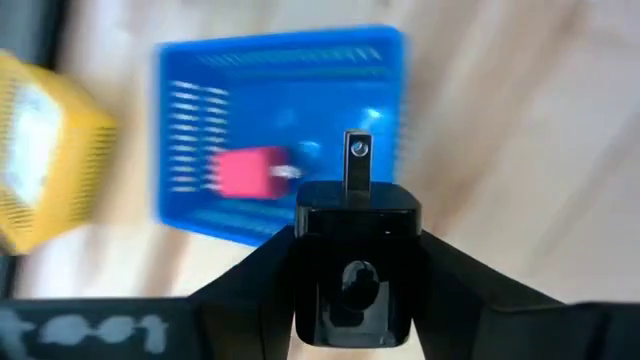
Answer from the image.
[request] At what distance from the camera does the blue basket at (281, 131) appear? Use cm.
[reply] 23.1 cm
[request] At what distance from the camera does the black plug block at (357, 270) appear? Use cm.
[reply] 7.9 cm
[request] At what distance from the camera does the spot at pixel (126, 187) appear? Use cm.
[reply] 30.5 cm
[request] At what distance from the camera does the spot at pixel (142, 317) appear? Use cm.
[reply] 3.5 cm
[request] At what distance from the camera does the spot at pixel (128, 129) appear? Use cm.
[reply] 29.6 cm
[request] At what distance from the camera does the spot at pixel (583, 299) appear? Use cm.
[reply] 17.0 cm
